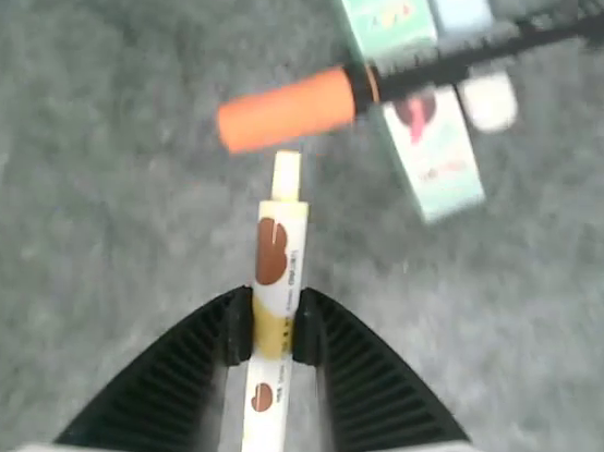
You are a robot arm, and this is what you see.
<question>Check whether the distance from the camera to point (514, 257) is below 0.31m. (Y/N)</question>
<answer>Y.</answer>
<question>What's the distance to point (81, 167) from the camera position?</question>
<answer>0.131m.</answer>
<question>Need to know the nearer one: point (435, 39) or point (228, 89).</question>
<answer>Point (435, 39).</answer>
